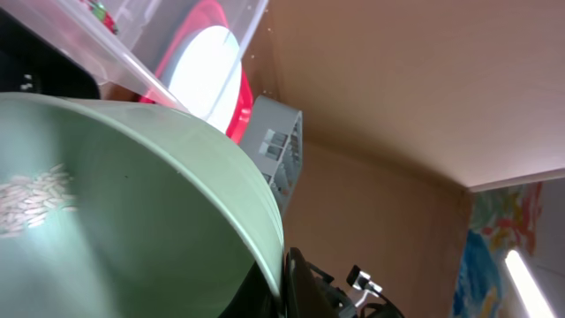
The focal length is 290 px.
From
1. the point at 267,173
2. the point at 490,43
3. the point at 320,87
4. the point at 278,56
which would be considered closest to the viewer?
the point at 490,43

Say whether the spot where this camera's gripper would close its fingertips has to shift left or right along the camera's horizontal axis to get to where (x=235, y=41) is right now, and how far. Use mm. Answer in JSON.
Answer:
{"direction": "left", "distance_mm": 37}

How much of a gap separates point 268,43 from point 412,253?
933 millimetres

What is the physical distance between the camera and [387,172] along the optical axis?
116.4cm

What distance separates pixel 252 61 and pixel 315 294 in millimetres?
521

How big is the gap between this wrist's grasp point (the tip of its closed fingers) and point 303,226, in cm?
107.9

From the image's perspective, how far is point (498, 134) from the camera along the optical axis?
670 mm

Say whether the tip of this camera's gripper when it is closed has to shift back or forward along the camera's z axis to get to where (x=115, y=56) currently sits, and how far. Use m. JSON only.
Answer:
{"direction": "forward", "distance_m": 0.033}

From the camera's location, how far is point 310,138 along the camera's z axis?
1.176m

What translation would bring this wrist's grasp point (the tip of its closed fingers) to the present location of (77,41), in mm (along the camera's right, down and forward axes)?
(-132, -110, 88)

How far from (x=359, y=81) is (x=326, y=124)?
322 mm

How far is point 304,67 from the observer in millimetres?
693

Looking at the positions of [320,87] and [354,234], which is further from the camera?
[354,234]

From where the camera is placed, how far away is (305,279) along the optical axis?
6.9cm

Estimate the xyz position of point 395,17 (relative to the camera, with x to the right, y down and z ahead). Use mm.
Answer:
(180, -228, 454)

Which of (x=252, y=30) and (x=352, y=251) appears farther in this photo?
(x=352, y=251)

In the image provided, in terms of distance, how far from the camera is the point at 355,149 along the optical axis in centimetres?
110.5

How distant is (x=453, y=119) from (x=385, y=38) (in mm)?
304

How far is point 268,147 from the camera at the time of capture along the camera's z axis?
0.594 m

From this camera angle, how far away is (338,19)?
505 millimetres

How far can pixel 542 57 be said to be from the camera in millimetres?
431

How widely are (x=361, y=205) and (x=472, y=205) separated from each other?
1.370 feet

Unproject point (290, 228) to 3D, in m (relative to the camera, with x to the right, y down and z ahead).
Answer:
(0.028, 0.274, 1.151)

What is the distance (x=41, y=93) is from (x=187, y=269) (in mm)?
162

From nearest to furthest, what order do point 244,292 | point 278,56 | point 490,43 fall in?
point 244,292 → point 490,43 → point 278,56

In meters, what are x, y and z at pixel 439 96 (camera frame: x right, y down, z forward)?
(0.335, -0.135, 0.611)

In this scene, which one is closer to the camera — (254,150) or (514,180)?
(254,150)
